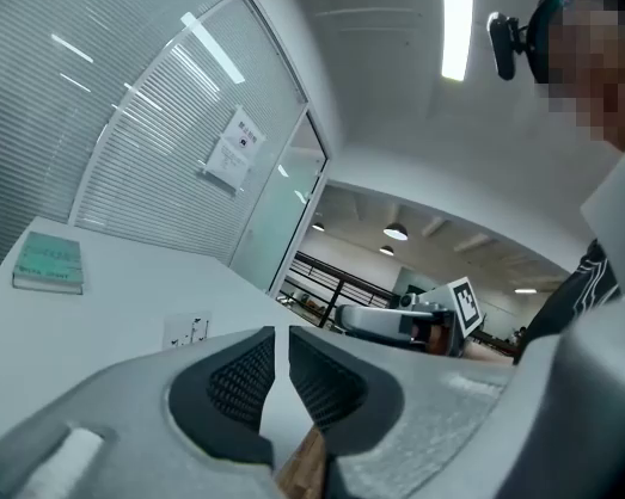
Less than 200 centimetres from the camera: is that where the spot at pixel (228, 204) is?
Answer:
yes
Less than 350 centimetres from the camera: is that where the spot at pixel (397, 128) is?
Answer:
yes
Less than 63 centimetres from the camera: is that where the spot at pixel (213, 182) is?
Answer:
no
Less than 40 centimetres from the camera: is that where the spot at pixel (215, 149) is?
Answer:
no
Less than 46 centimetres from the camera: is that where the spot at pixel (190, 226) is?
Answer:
no
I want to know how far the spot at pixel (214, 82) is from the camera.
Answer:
I'd say 70.4 centimetres.
